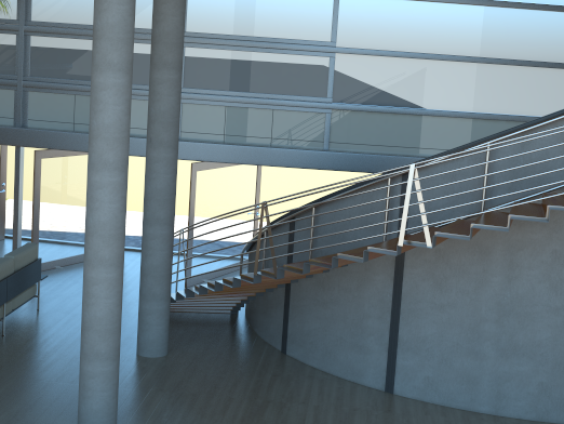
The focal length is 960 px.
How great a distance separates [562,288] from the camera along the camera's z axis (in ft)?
33.1

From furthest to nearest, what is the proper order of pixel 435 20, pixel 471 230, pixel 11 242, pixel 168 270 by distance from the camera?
pixel 11 242 → pixel 435 20 → pixel 168 270 → pixel 471 230

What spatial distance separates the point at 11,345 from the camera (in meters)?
11.8

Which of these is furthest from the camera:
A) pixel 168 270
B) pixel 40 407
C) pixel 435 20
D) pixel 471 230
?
pixel 435 20

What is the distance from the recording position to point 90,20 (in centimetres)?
1522

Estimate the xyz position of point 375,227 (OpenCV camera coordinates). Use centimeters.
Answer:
(106, 18, 1085)

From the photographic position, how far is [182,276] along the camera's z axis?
52.1 feet

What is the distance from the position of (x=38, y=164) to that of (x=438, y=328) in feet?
24.7

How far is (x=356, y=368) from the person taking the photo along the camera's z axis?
1120 centimetres

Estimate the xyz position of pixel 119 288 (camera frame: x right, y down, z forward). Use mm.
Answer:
(-1560, 729, 9295)

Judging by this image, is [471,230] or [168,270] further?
[168,270]

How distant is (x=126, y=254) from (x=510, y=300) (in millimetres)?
8748

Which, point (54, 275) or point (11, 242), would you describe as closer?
point (54, 275)

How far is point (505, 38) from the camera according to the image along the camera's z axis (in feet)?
49.3

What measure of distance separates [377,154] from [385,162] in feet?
0.60

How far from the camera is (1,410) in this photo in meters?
9.80

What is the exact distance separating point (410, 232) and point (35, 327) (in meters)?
5.21

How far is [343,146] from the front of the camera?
15206mm

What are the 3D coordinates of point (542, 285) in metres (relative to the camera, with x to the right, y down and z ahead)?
(2.77, 0.77, 10.12)

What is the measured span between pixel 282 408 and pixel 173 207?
2796 mm

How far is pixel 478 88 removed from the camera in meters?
15.1

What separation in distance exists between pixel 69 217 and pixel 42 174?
102 cm

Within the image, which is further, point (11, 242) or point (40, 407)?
point (11, 242)
